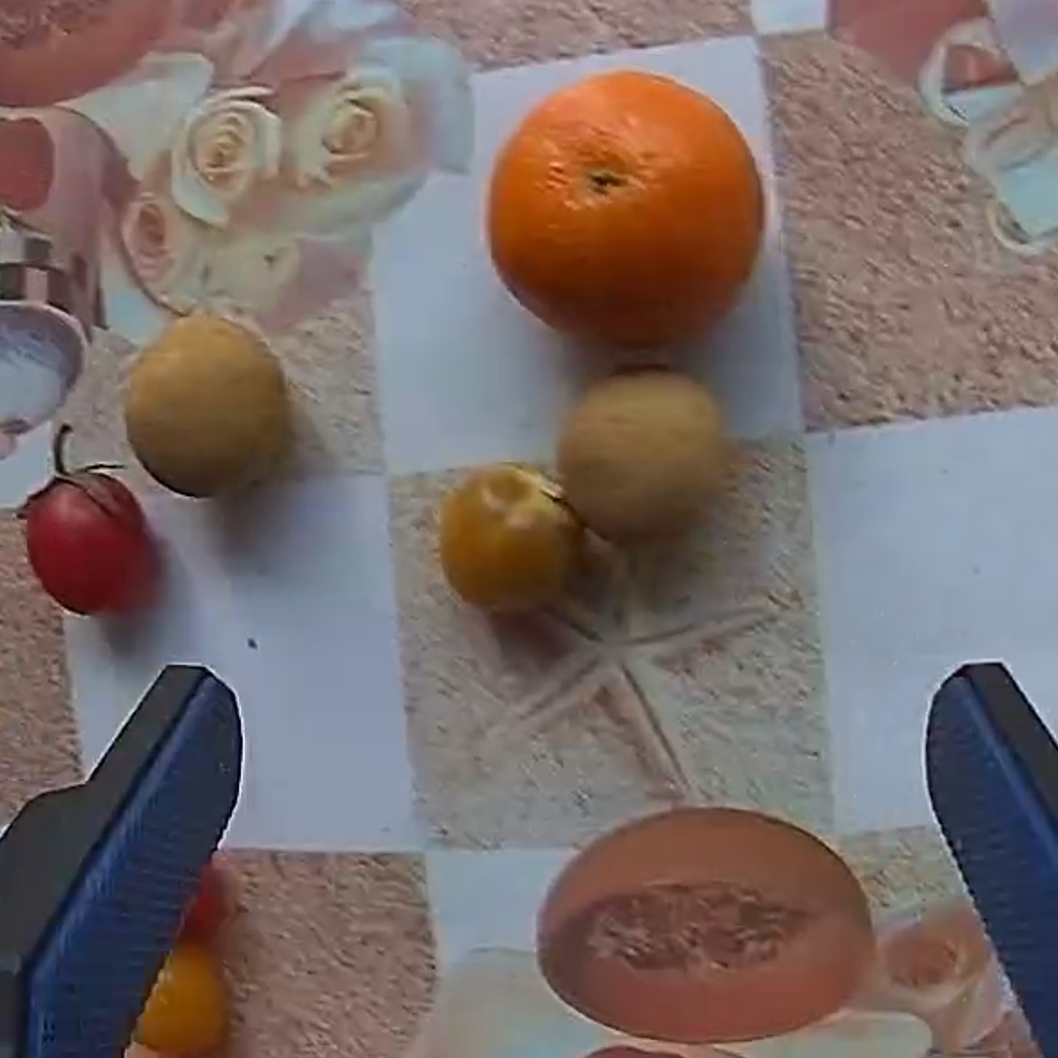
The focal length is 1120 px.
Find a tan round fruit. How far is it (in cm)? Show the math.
Pixel: (209, 412)
Opposite edges: (208, 316), (208, 495)
Apparent size = 495 − 316 = 179 px
Real size ≈ 2.7 cm
Distance = focal length × real size ÷ apparent size = 1120 × 2.7 ÷ 179 = 16.9 cm
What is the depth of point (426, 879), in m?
0.171
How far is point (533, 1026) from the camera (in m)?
0.164
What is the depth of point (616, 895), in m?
0.165
